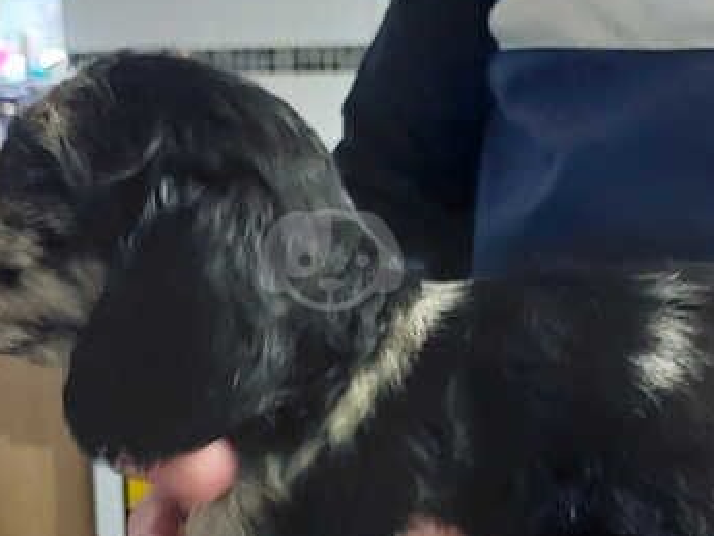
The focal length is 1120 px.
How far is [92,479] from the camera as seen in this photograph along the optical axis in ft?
7.03

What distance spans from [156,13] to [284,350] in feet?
6.12

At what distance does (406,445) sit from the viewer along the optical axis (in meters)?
0.71

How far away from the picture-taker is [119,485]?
6.74 feet

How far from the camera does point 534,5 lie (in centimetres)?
79

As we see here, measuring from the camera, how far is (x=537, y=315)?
0.73 metres

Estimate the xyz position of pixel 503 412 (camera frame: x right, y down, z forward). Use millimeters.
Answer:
(91, 90, 703)

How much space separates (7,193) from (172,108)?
0.15 m

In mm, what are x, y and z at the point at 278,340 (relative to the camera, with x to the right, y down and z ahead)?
(-50, 46, 708)

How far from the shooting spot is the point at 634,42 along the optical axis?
2.45 ft

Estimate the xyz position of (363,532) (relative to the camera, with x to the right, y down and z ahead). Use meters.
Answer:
(0.00, 0.17, 0.71)

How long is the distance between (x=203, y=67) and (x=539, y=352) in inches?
11.9

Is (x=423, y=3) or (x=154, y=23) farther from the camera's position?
(x=154, y=23)

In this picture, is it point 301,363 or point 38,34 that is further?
point 38,34

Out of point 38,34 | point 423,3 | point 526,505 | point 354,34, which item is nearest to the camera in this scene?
point 526,505

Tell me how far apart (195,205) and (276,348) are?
11cm

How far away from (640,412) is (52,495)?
178cm

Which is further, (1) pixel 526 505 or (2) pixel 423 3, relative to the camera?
(2) pixel 423 3

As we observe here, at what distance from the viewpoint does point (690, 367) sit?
2.25 feet

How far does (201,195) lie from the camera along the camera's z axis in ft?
2.38

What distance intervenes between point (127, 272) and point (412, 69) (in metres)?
0.35

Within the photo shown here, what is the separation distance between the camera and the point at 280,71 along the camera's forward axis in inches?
89.6

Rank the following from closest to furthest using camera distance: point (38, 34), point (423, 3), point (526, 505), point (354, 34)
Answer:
point (526, 505)
point (423, 3)
point (354, 34)
point (38, 34)
